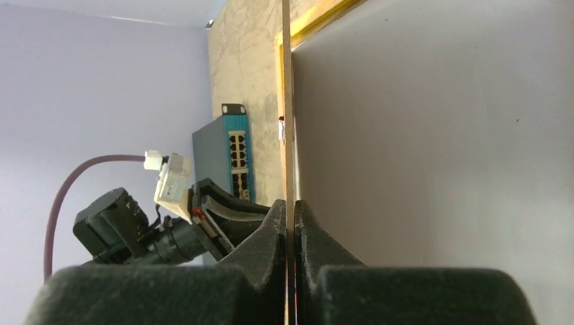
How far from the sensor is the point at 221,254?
410 mm

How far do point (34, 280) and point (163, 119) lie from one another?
0.428 m

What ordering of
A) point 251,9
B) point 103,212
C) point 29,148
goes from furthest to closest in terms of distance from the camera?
point 29,148 > point 251,9 > point 103,212

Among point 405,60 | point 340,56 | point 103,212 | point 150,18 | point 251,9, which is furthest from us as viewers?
point 150,18

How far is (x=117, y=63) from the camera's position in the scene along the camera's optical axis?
0.771 metres

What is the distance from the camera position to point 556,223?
0.560 feet

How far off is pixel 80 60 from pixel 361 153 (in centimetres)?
70.3

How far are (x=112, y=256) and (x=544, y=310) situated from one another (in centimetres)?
41.2

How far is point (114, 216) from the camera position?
38.7 cm

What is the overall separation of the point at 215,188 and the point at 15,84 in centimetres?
55.7

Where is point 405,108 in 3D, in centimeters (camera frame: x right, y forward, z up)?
(9.2, 26.1, 4.2)

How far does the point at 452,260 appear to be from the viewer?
229 millimetres

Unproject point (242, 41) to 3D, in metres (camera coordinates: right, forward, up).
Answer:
(-0.076, 0.587, 0.208)

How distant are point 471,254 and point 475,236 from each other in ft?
0.044

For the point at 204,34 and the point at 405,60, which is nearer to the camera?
the point at 405,60

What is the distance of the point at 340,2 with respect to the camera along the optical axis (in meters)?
0.315

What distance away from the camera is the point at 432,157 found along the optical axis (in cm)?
24.1

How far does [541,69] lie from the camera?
0.174m

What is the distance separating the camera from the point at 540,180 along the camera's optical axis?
176mm

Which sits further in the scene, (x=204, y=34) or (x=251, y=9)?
(x=204, y=34)

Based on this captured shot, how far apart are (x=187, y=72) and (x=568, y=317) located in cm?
83.0

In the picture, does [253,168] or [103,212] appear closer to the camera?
[103,212]

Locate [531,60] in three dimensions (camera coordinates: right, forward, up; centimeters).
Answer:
(13.1, 17.7, 5.5)
